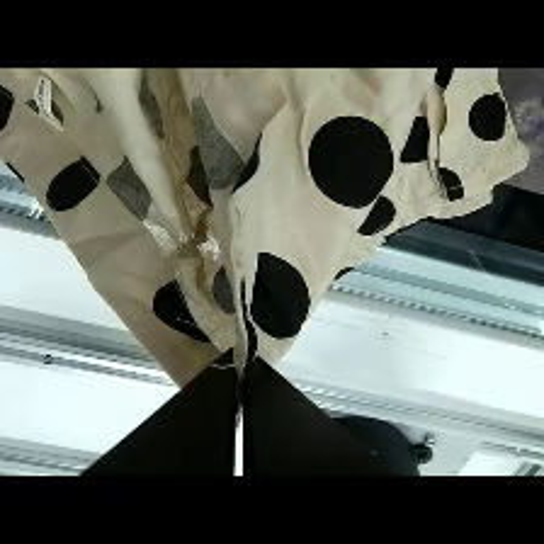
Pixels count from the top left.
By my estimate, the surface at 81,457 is 46.5 cm from the camera.
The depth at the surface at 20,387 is 42.0 cm.
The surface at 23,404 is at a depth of 43.0 cm.
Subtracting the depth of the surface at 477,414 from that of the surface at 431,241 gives -8.7 cm.
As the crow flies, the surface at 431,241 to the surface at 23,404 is 32.0 cm.
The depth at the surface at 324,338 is 39.0 cm.
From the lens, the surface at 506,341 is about 38.9 cm away.
